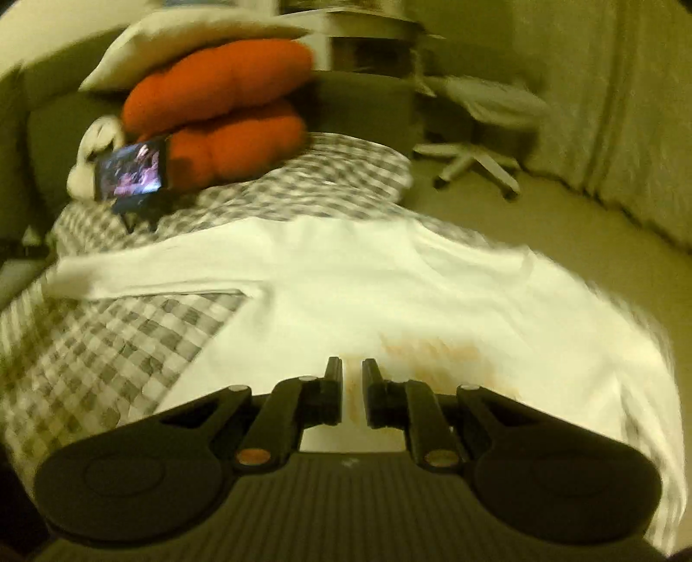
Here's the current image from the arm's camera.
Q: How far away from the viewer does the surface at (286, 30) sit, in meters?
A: 0.486 m
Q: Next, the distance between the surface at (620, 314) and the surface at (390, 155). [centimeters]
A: 46.6 cm
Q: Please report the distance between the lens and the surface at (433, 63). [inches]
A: 45.3 in
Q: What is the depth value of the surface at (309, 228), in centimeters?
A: 35.1 cm
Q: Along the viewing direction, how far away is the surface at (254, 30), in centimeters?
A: 43.6 cm
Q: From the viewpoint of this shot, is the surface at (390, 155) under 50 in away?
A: yep
